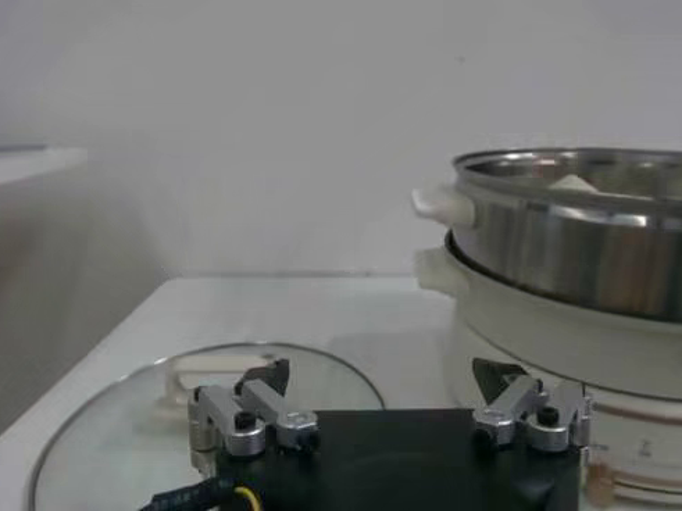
What distance separates the spot at (100, 43) from the spot at (315, 63)?
[A] 64.0 cm
[B] 30.1 cm
=> [B] 30.1 cm
Compute the depth of the spot at (388, 277) in camera coordinates.
[A] 73.6 cm
[B] 43.2 cm
=> [A] 73.6 cm
whether the spot at (100, 43) is farther from the viewer than the spot at (663, 170)
[A] No
[B] Yes
=> [B] Yes
What is the distance between the camera and the spot at (314, 61)?
[A] 29.8 cm
[B] 13.8 cm
[C] 64.1 cm
=> [C] 64.1 cm
